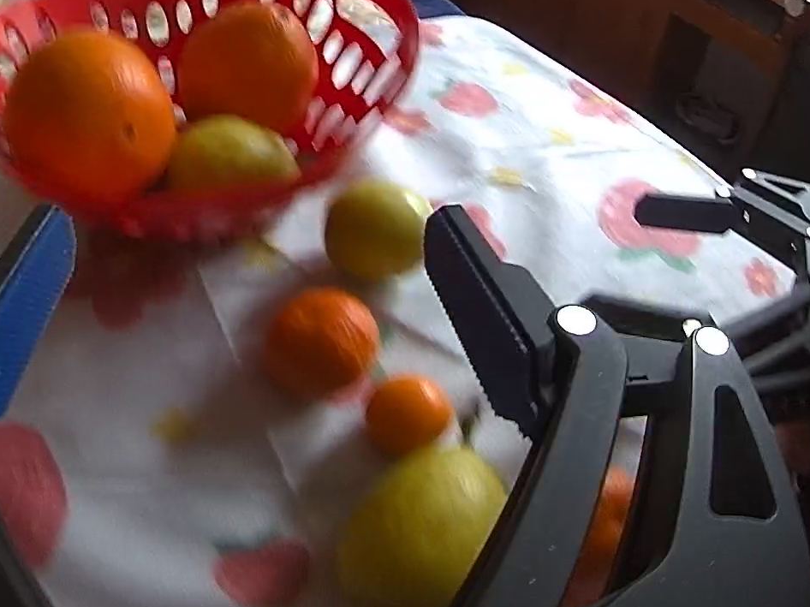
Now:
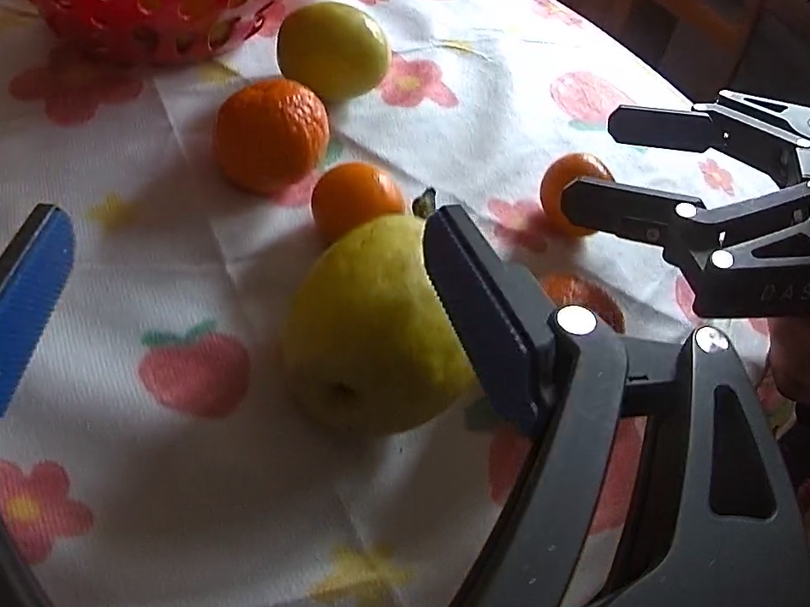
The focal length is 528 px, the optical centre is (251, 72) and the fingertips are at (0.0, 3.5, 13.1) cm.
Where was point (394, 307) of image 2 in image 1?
[435, 567]
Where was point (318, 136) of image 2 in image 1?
[369, 354]
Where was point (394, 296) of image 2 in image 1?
[435, 558]
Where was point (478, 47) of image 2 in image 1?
[525, 176]
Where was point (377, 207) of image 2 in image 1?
[426, 426]
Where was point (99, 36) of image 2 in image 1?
[136, 237]
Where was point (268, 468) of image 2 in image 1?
out of view
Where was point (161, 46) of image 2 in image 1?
[202, 241]
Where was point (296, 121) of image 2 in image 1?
[345, 346]
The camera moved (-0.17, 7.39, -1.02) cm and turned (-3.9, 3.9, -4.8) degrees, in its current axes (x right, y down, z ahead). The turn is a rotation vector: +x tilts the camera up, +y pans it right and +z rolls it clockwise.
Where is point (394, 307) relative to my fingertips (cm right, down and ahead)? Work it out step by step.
In image 1: (435, 567)
Lens distortion: too large to triangulate
Depth ≈ 11.3 cm
Right of the camera ≈ 3.4 cm
Down from the camera ≈ 5.6 cm
Offset = (right, down, depth) - fingertips = (3.4, 5.6, 11.3) - (0.0, 3.5, 13.1) = (3.4, 2.1, -1.8) cm
Would closing now pinch that exact spot? maybe
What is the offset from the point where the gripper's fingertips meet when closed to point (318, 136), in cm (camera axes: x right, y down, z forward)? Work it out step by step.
In image 1: (369, 354)
Lens distortion: too large to triangulate
Depth ≈ 19.8 cm
Right of the camera = (x - centre x) · depth / focal length = (318 - 251) · 19.8 / 528 = 2.5 cm
Down from the camera = (y - centre y) · depth / focal length = (136 - 72) · 19.8 / 528 = 2.4 cm
Offset = (right, down, depth) - fingertips = (2.5, 2.4, 19.8) - (0.0, 3.5, 13.1) = (2.5, -1.1, 6.7) cm
Would closing now pinch that exact spot? no
